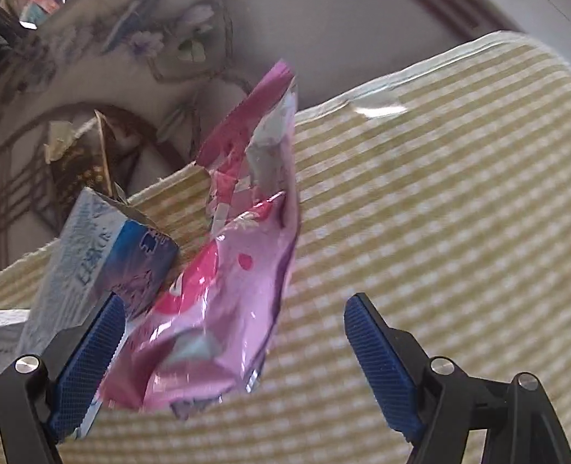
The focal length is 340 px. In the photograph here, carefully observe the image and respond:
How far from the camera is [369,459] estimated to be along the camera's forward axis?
0.123 metres

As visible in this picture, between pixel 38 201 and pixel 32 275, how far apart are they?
0.205ft

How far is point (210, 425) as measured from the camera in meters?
0.143

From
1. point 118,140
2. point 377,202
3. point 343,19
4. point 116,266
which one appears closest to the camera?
point 116,266

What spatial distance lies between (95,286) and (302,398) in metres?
0.102

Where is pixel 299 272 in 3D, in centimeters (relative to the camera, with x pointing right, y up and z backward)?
(0.6, -1.9, -15.3)

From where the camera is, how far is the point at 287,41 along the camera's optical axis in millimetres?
190

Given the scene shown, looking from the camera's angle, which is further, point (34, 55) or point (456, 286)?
point (34, 55)

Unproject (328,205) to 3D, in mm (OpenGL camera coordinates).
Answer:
(20, 12, -157)

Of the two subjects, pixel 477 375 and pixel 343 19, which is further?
pixel 343 19

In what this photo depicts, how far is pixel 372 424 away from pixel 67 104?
324 mm

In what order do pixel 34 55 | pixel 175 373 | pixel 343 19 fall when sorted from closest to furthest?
1. pixel 175 373
2. pixel 343 19
3. pixel 34 55

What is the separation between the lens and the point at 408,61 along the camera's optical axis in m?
0.165

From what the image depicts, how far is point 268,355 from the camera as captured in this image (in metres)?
0.146

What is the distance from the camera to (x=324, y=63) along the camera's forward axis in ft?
0.587

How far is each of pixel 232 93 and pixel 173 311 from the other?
138 millimetres

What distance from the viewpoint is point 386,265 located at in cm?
14.4

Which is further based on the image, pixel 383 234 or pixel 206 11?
pixel 206 11

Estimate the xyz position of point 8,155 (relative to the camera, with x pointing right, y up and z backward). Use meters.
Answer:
(-0.278, 0.076, -0.249)

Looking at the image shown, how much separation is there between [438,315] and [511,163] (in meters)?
0.083

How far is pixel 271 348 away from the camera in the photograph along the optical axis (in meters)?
0.147

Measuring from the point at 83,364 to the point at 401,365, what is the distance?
3.36 inches

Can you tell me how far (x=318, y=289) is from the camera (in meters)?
0.149
